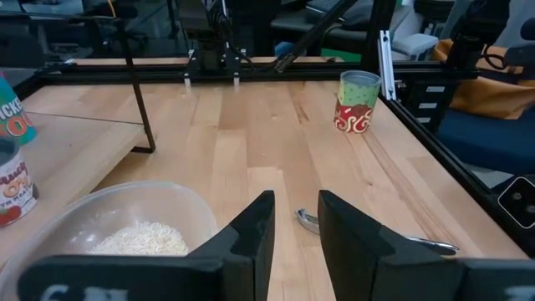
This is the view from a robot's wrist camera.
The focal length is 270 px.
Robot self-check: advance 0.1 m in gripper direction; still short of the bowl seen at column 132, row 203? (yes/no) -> Yes.
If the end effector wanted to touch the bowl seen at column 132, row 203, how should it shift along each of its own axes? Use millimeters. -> Left 150 mm; down 85 mm; forward 142 mm.
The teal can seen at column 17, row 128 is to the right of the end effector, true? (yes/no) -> No.
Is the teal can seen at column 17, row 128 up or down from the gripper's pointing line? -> Down.
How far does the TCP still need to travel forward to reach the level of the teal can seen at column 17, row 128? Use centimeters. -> 21.2 cm.
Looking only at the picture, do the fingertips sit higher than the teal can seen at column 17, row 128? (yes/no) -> No.
